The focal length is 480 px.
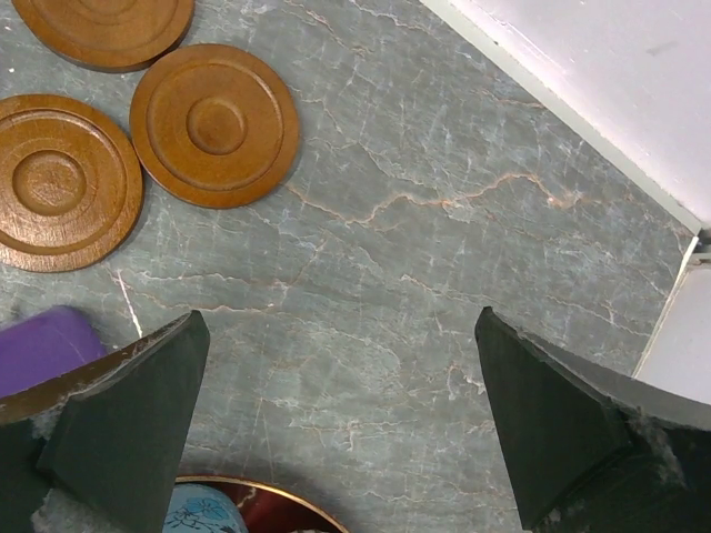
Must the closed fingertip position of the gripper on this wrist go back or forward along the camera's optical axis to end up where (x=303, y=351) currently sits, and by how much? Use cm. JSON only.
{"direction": "forward", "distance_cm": 19.2}

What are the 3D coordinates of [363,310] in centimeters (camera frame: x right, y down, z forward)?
(0.6, 3.2, 35.5)

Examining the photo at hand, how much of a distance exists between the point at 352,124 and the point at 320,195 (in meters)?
0.06

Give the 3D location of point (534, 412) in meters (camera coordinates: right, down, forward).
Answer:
(0.039, 0.032, 0.106)

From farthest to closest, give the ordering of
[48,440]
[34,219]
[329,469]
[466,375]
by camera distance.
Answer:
[466,375] > [329,469] > [34,219] > [48,440]

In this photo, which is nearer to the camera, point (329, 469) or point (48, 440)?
point (48, 440)

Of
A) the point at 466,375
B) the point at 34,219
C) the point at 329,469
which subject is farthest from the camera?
the point at 466,375

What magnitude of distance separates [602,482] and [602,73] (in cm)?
36.8

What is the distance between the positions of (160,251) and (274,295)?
8.2 cm

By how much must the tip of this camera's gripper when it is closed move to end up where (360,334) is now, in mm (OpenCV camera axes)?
(8, 33, 204)

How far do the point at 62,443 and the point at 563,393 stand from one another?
0.09m

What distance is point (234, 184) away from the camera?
0.32 m

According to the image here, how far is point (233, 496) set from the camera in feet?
1.03

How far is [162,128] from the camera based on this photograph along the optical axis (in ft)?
1.01

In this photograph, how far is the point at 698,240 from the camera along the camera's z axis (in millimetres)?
454

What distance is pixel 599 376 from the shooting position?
0.09 metres

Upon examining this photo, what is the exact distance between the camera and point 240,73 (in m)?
0.32

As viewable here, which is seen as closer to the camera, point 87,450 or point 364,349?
point 87,450

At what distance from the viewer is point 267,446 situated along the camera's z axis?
1.096 feet

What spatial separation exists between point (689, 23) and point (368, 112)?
8.10 inches

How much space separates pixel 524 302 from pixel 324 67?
24.1 centimetres

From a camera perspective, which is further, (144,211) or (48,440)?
(144,211)

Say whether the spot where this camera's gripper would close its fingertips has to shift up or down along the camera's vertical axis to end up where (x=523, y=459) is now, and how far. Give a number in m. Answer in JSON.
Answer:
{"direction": "down", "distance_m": 0.028}

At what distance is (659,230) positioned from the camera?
0.43 metres

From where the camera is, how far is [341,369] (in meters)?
0.35

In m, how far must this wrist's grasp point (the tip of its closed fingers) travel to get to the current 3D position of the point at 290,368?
0.20

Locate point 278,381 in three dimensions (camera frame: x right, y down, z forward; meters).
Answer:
(-0.054, 0.081, 0.337)
